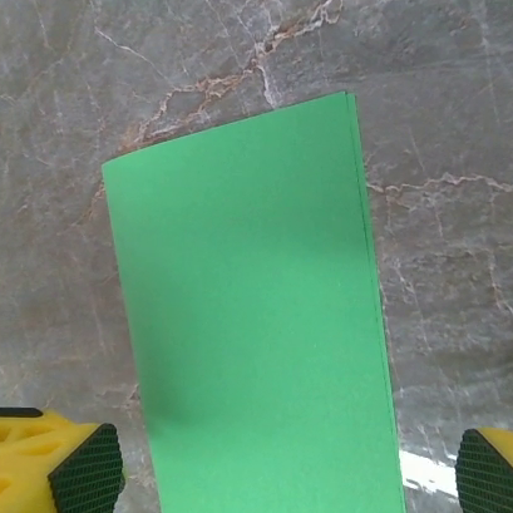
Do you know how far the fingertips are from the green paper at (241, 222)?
67 millimeters

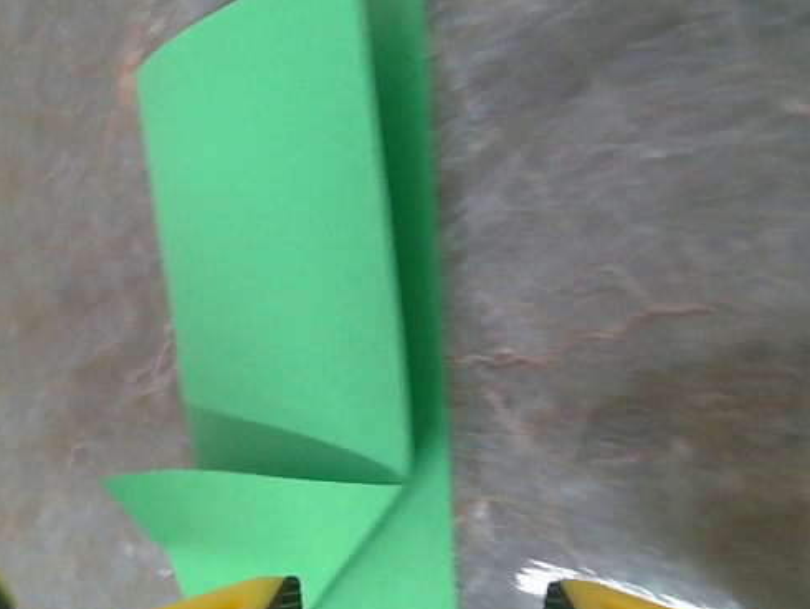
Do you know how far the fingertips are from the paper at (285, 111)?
103 millimeters

